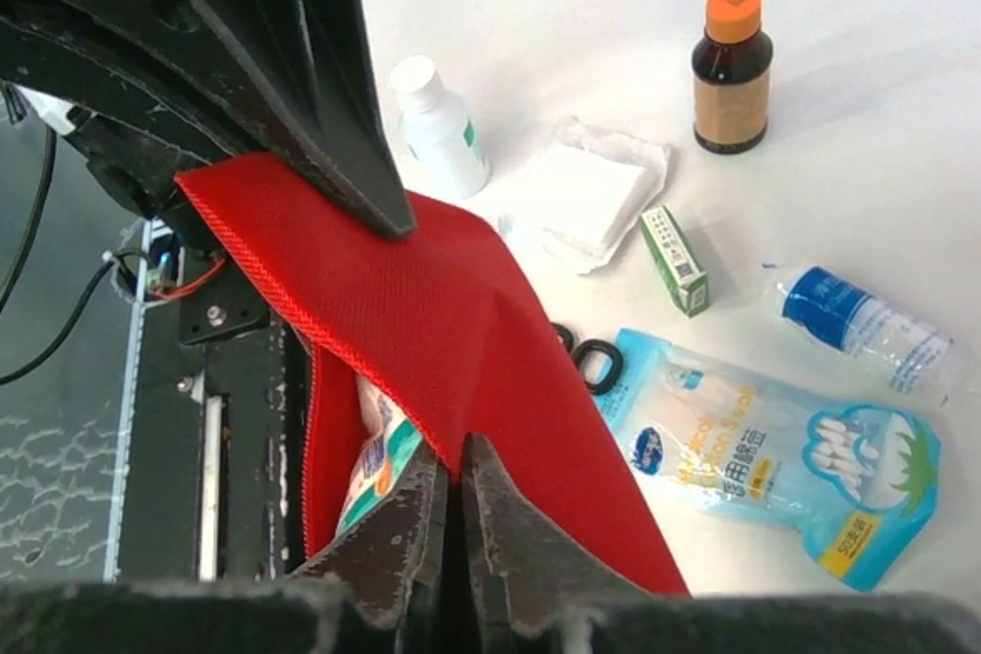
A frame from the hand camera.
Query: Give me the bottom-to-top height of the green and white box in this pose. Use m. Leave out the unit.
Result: 0.03
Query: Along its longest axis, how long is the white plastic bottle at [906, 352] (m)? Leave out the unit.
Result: 0.10
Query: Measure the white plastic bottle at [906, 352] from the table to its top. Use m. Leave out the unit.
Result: 0.03
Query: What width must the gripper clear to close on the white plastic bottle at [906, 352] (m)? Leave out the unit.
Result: 0.03
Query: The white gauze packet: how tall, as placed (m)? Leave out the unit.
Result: 0.02
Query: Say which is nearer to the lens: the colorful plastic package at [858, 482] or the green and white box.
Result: colorful plastic package
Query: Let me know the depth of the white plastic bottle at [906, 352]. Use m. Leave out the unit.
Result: 0.34
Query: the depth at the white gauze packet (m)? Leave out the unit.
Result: 0.46
